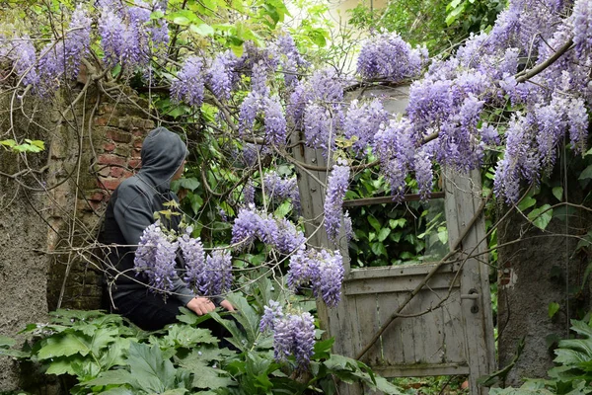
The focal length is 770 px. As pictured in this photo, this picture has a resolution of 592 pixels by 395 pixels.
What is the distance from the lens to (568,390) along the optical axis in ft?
11.5

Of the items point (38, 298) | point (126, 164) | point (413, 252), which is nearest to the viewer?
point (38, 298)

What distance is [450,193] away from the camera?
14.6 feet

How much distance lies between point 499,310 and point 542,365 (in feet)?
1.31

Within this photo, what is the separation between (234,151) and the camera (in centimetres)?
505

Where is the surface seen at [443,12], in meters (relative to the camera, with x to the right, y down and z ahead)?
(1.20, -1.50, 6.22)

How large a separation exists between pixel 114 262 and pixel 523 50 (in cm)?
250

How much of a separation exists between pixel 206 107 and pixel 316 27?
196 centimetres

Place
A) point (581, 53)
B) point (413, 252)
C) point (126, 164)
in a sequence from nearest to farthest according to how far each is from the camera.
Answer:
point (581, 53) < point (126, 164) < point (413, 252)

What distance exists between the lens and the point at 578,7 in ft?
9.82

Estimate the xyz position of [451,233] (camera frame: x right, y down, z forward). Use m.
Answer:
(0.92, 0.21, 4.53)

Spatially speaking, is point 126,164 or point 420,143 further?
point 126,164

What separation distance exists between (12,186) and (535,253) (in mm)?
2922

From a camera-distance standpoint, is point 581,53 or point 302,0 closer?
point 581,53

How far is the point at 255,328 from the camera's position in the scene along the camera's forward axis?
387 centimetres

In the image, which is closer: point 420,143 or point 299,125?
point 420,143

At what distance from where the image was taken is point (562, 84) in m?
3.44

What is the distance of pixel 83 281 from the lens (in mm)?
4406

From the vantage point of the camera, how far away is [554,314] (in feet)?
14.4

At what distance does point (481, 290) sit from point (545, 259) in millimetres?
409

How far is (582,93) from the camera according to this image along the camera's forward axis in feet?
11.3

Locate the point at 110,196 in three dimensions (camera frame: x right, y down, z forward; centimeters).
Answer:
(-109, -1, 451)

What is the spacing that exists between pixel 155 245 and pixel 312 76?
1.33 m
